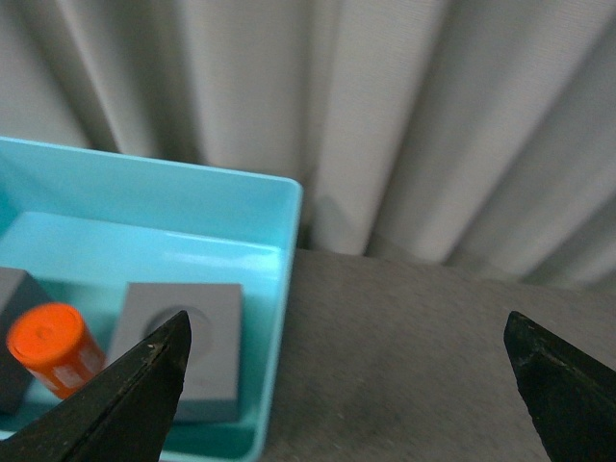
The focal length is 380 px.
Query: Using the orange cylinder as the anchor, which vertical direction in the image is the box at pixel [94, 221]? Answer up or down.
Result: Up
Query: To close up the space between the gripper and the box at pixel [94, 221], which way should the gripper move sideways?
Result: Left
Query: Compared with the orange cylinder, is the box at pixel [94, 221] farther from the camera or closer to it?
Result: Farther
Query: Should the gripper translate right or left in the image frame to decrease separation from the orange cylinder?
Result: Left
